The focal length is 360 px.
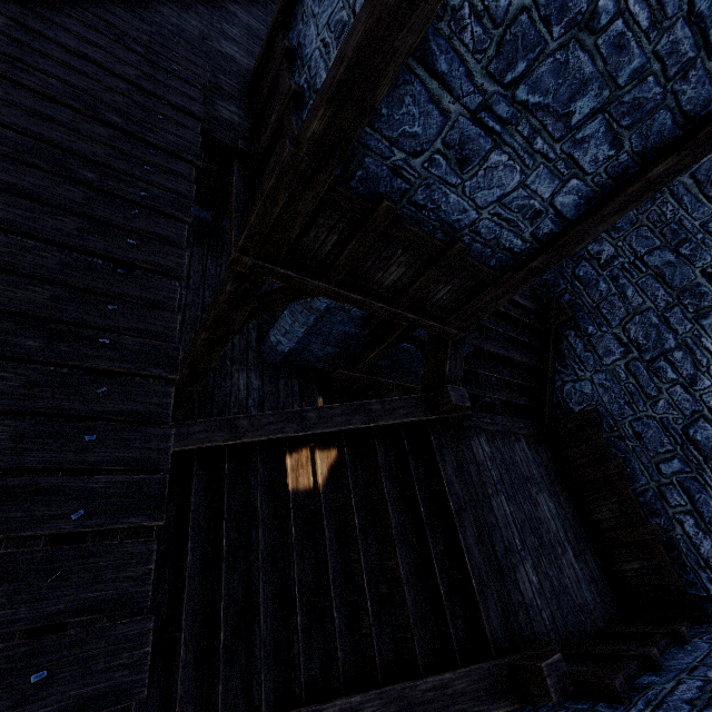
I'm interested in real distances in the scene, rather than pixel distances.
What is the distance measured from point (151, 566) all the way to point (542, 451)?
6859mm

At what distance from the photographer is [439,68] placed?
97.7 inches

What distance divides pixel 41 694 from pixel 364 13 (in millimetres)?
3584

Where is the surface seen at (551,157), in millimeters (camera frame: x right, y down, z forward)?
(1756, -1786, 3201)

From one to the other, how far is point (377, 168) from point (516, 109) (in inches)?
45.5

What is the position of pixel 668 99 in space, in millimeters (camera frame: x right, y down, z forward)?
(2568, -2110, 2930)

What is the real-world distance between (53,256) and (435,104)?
2.77m

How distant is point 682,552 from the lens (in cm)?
531

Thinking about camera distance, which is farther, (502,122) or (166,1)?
(166,1)

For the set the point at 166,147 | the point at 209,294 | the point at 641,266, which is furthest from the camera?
the point at 209,294

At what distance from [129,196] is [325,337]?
16.7 ft

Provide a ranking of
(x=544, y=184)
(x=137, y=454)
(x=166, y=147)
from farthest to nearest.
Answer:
(x=544, y=184) > (x=166, y=147) > (x=137, y=454)

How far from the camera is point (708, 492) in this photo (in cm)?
521

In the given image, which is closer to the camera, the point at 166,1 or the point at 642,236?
the point at 166,1

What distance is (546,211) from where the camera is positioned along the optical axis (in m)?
3.72

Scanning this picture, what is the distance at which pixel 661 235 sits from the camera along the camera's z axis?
20.6ft

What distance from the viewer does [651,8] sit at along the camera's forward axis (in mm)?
2389

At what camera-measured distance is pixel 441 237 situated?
3781 millimetres

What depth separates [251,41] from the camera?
6223mm

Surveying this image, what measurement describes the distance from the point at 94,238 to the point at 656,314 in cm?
785

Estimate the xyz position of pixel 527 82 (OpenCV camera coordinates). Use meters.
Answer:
(1.28, -2.03, 2.65)

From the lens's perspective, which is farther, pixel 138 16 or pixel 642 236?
pixel 642 236

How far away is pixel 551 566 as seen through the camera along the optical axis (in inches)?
203
